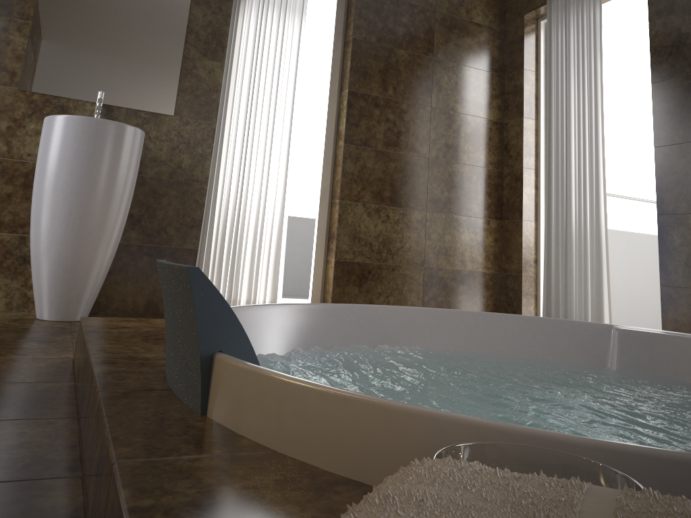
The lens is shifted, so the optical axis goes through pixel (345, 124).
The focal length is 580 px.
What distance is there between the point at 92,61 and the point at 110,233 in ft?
3.21

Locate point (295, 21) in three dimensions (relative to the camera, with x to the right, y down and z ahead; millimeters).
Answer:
(-315, -647, 3659)

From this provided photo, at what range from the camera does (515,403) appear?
1279 millimetres

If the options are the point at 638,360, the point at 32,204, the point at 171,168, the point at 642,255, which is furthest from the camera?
the point at 642,255

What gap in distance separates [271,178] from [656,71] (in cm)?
222

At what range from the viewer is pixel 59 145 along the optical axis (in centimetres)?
261

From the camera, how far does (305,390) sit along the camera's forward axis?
71cm

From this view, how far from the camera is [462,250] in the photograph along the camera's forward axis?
3.91 meters

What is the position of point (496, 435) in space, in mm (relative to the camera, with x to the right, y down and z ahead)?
(151, 310, 582)

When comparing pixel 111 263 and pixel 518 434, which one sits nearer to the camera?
pixel 518 434

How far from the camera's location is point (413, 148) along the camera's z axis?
3886mm

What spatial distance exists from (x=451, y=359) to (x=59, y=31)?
2.52 meters

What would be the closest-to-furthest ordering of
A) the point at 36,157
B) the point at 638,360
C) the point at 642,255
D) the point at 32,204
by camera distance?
1. the point at 638,360
2. the point at 32,204
3. the point at 36,157
4. the point at 642,255

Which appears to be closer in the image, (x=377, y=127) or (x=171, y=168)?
(x=171, y=168)

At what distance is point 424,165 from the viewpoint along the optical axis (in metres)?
3.90

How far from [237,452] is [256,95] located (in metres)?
2.82

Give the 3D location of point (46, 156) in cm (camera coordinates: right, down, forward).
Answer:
(-134, 14, 262)

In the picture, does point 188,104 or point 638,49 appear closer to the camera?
point 188,104

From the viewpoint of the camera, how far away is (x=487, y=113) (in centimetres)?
421

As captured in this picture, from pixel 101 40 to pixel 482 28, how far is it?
2.62 meters

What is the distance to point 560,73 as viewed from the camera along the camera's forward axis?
12.3 feet

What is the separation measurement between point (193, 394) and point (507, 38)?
3945mm

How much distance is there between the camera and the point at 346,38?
3914 millimetres
